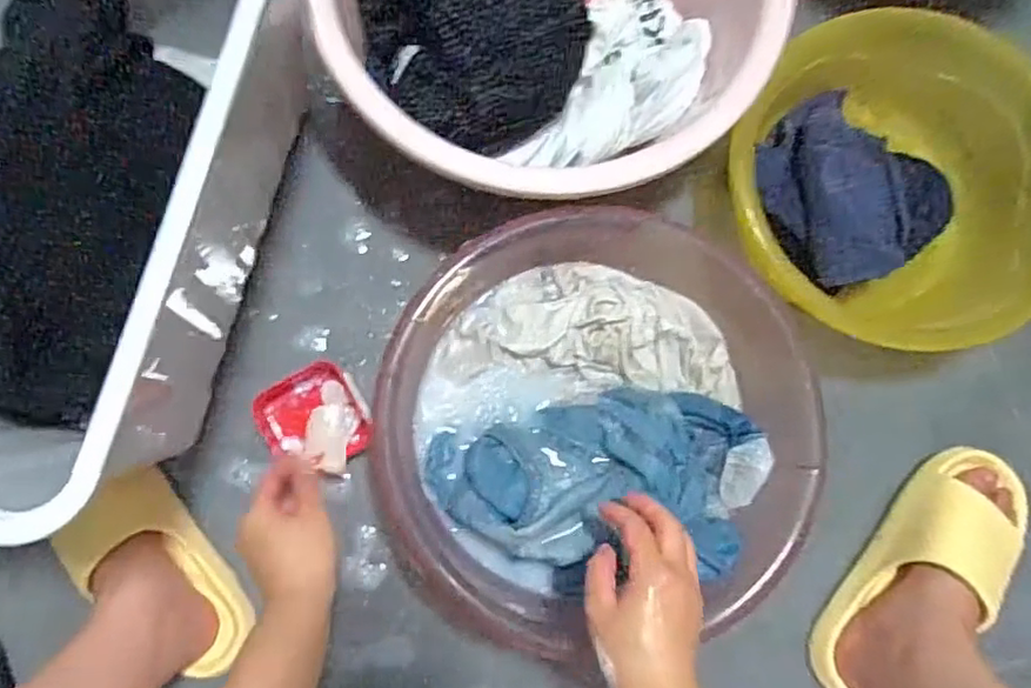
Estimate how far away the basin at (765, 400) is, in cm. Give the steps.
Edges: (580, 205), (580, 670)
True size ≈ 39.7 cm
Size in pixels = 670 - 205 = 465 px
Focal length ≈ 690 px
Distance from the camera = focal length · true size / size in pixels = 690 · 39.7 / 465 = 58.9 cm
